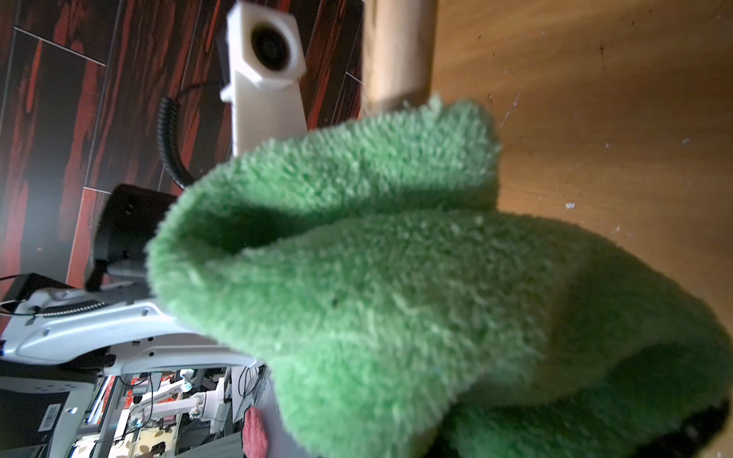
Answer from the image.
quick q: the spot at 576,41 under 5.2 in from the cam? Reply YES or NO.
NO.

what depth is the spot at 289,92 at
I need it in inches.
5.2

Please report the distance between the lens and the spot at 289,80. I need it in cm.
12.9

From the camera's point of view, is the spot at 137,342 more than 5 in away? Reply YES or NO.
YES.

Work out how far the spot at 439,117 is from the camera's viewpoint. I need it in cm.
5.0

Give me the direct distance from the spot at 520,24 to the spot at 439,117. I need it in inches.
16.2

